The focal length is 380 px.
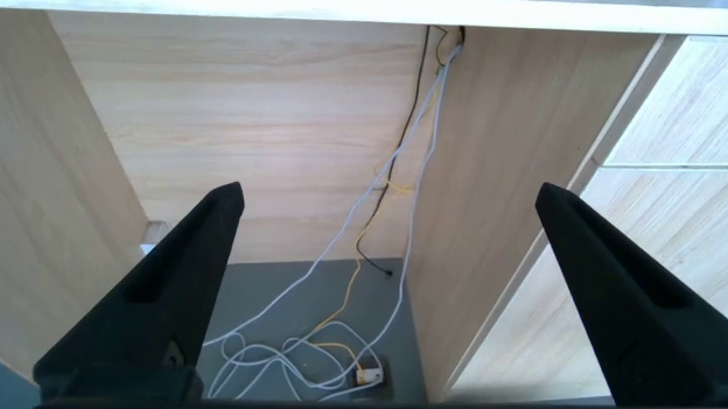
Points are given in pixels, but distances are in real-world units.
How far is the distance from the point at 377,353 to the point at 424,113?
0.62 m

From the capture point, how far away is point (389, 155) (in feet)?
3.01

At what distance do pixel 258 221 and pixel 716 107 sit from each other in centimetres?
93.6

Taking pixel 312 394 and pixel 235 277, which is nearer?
pixel 312 394

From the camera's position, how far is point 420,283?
0.99m

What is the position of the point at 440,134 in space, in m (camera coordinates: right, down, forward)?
(0.161, -0.145, 0.812)

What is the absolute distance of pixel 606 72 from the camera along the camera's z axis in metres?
0.37

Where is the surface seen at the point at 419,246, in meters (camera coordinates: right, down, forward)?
(0.144, 0.112, 0.999)

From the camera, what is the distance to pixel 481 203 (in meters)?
0.64

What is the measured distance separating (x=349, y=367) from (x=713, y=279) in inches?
30.41

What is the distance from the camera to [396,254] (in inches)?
46.73

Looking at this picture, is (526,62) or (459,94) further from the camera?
(459,94)

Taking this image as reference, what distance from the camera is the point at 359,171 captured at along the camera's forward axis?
94.7cm

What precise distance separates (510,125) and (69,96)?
758 millimetres

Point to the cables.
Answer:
[298,350]

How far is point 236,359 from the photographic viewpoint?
3.216 ft

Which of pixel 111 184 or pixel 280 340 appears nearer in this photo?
pixel 111 184

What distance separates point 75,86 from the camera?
0.71 meters
